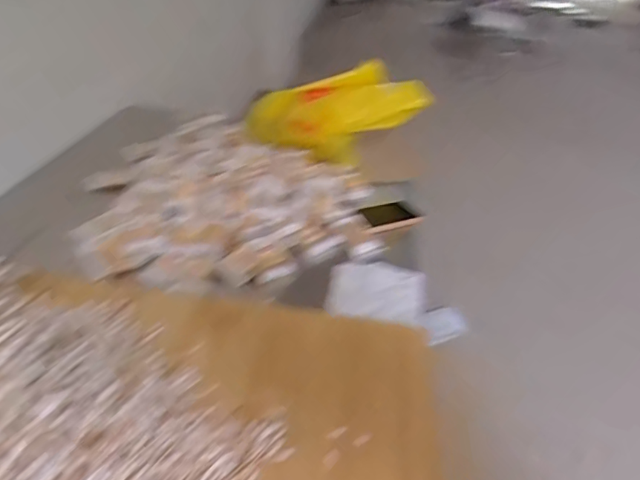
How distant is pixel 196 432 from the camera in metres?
0.50

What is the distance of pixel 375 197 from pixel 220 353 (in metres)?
0.56

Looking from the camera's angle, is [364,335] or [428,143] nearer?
[364,335]

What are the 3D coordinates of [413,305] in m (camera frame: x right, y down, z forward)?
(0.153, 0.106, 0.829)

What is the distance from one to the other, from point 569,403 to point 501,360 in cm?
21.8

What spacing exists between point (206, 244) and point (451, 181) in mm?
810

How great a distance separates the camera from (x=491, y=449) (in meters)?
1.15

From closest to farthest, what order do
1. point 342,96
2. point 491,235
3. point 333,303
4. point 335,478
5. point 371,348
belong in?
point 335,478, point 371,348, point 333,303, point 342,96, point 491,235

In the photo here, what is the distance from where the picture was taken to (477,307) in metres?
1.55

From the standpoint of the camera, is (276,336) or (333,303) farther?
(333,303)

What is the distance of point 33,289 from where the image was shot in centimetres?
62.7

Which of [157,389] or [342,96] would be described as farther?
[342,96]

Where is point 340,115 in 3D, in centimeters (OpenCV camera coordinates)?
(5.0, -30.3, 123.9)

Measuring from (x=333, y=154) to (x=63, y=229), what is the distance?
0.64 m

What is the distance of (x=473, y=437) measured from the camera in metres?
1.18

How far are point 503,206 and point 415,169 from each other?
28.1cm

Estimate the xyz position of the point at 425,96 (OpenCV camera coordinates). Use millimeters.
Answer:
(251, -339, 1209)

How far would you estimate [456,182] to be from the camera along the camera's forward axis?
4.583ft

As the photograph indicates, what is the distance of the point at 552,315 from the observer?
4.827 feet

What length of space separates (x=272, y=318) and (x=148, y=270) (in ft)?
0.77

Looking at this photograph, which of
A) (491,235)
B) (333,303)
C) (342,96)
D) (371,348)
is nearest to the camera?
(371,348)

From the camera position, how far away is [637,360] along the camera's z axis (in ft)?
4.52

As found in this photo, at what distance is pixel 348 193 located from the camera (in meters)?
1.10
